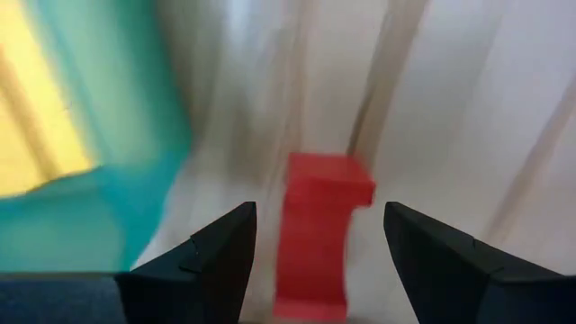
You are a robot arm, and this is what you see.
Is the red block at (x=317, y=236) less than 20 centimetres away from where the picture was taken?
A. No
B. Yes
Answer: B
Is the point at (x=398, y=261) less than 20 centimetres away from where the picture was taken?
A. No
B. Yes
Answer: B
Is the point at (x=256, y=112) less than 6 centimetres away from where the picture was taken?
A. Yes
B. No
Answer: B
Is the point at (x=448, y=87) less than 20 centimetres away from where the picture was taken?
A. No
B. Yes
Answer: B
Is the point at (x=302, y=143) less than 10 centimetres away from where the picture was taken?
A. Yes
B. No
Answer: B
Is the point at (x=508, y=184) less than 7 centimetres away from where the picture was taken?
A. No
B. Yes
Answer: A
